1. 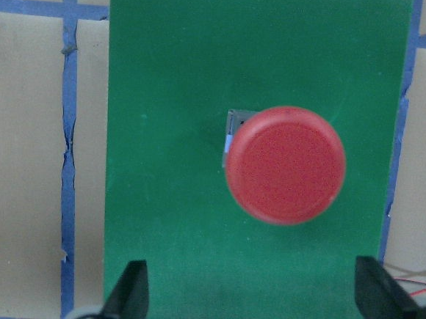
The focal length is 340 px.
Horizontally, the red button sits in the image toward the right.
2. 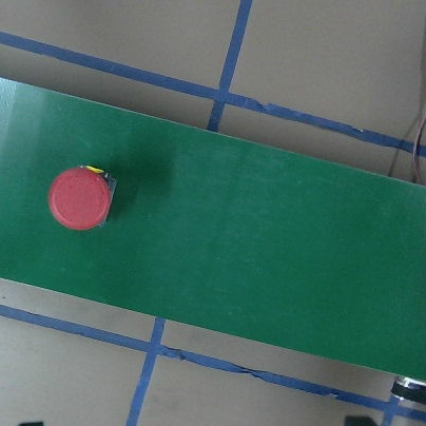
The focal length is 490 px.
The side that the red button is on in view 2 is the left.
